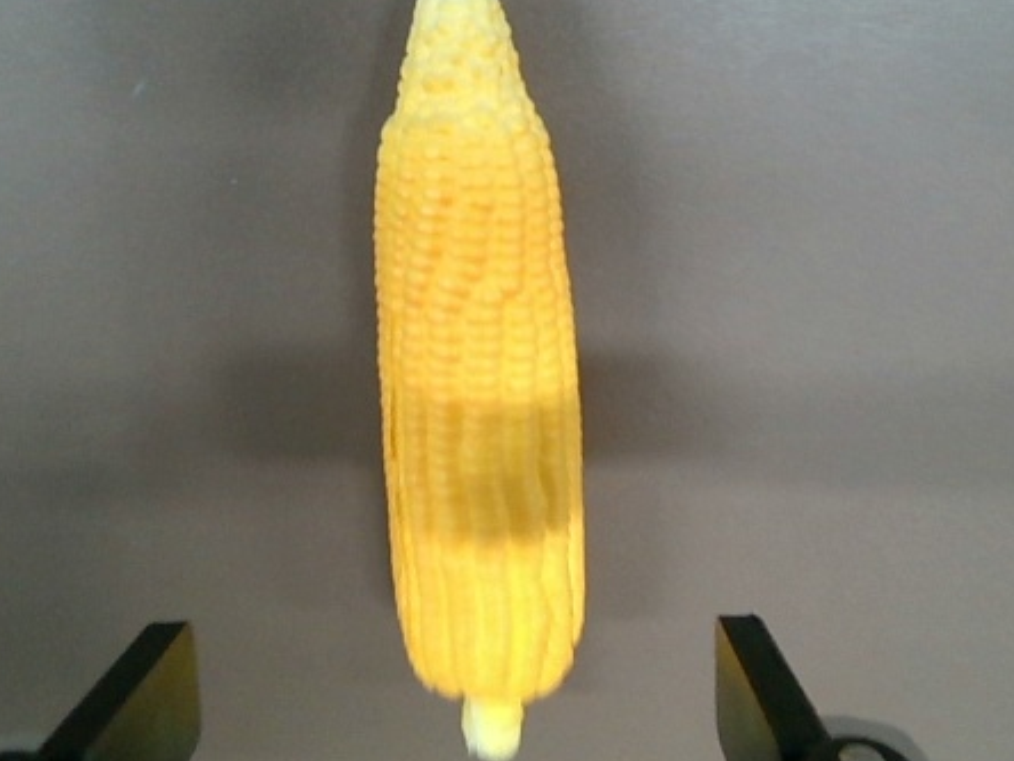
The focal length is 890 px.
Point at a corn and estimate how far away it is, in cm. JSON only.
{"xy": [473, 293], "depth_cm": 18.7}
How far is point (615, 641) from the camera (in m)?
0.273
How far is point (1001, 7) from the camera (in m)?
0.206
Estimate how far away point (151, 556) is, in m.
0.270
